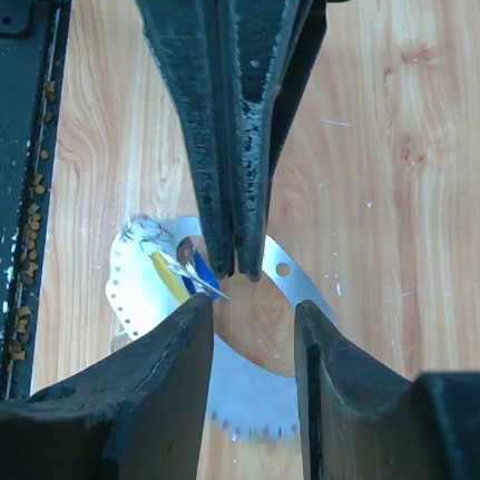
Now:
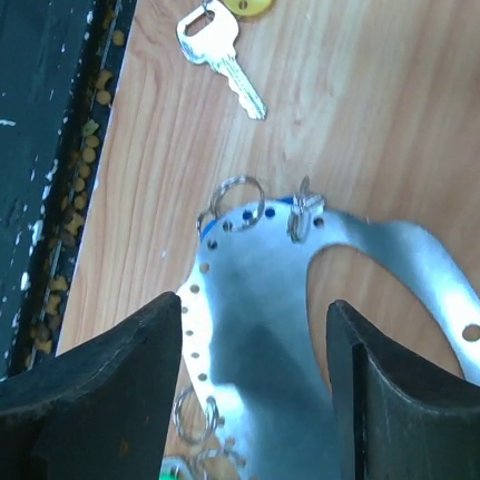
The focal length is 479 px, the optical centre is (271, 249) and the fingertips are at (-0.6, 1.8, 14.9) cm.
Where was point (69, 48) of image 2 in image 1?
[17, 162]
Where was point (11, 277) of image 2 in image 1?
out of view
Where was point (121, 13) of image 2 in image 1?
[44, 141]
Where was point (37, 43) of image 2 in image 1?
out of view
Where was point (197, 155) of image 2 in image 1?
[109, 206]
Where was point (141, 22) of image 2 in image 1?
[62, 142]
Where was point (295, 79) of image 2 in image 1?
[157, 157]
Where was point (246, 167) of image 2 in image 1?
[139, 207]
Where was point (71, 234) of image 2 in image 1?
[30, 276]
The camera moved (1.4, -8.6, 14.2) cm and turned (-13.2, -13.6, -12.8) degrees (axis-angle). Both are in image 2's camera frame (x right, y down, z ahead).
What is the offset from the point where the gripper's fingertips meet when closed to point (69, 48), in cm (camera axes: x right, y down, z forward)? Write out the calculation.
Same point in image 1: (17, 162)
Lens distortion: small
With the camera's turn undone = (17, 162) rotated by (13.2, 13.6, 12.8) degrees = (171, 12)
Parallax in x = 171 - 69 = 102 px
Pixels from centre = 171 - 271 = -100 px
Depth = (focal length · move right - pixels from centre · move ahead) / parallax = (479 · 1.4 - (-100) · 14.2) / 102 = (670.6 - (-1420)) / 102 = 2090.6 / 102 = 20.5 cm
Right of the camera = (x - centre x) · depth / focal length = (69 - 271) · 20.5 / 479 = -8.6 cm
Down from the camera = (y - centre y) · depth / focal length = (48 - 249) · 20.5 / 479 = -8.6 cm
Offset = (right, down, depth) - fingertips = (-8.6, -8.6, 20.5) - (-0.6, 1.8, 14.9) = (-8.0, -10.4, 5.6) cm
If I closed now, would that point be between the fingertips? no
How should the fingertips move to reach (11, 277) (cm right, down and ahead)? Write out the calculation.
Same point in image 1: out of view, so can't triangulate
Depth by eye ≈ 21.6 cm
Right of the camera = (x - centre x) · depth / focal length = (11 - 271) · 21.6 / 479 = -11.7 cm
Down from the camera = (y - centre y) · depth / focal length = (277 - 249) · 21.6 / 479 = 1.3 cm
Offset = (right, down, depth) - fingertips = (-11.7, 1.3, 21.6) - (-0.6, 1.8, 14.9) = (-11.1, -0.5, 6.7) cm
If I closed now, would that point be between the fingertips? no
